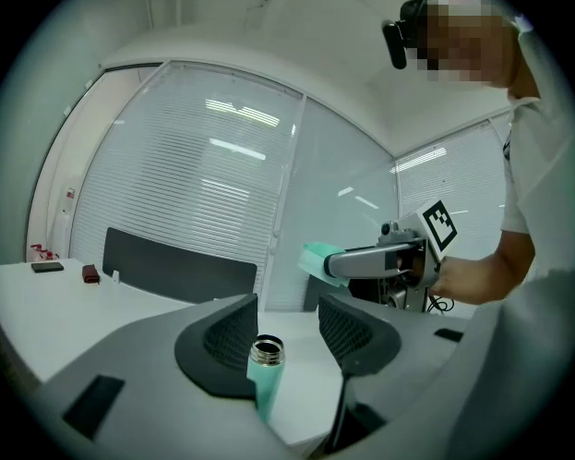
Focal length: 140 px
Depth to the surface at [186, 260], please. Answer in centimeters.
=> 55.2 cm
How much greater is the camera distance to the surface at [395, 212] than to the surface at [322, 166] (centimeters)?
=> 32.4 cm
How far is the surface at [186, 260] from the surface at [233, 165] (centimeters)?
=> 53.5 cm
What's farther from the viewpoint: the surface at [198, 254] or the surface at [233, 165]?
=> The surface at [233, 165]
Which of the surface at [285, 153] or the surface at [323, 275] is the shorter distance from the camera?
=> The surface at [323, 275]
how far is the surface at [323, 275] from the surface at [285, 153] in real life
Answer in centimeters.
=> 86.4 cm
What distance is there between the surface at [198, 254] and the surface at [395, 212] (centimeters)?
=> 170.0 cm
